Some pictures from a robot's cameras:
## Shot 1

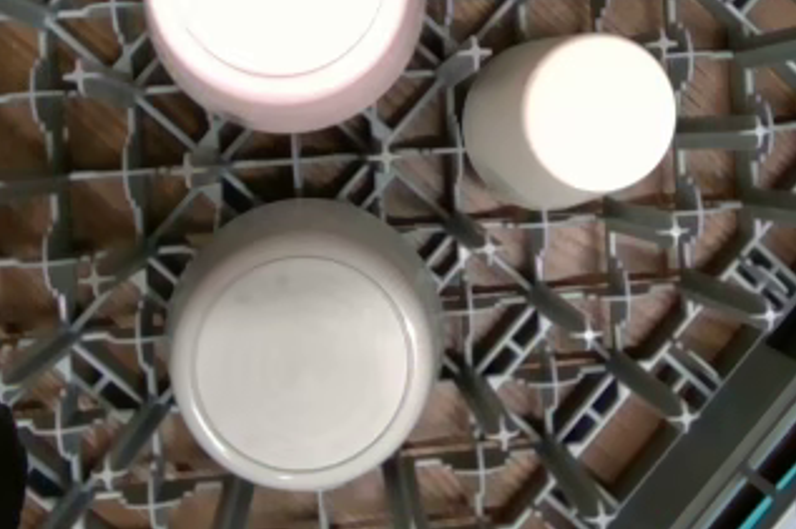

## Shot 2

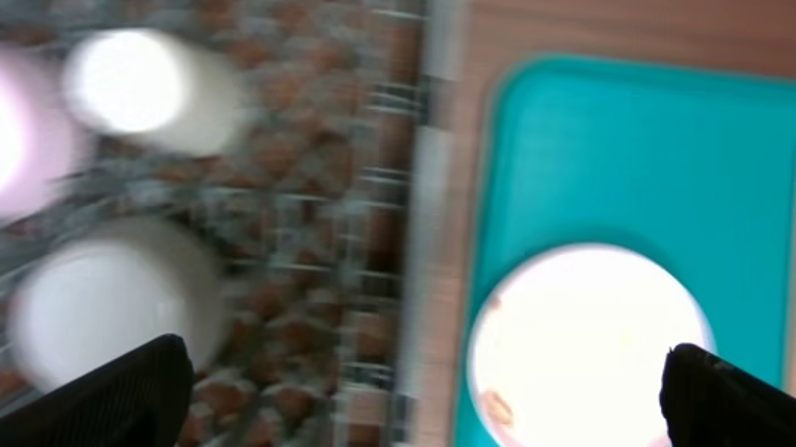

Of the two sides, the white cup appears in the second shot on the left.
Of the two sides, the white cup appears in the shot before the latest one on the right.
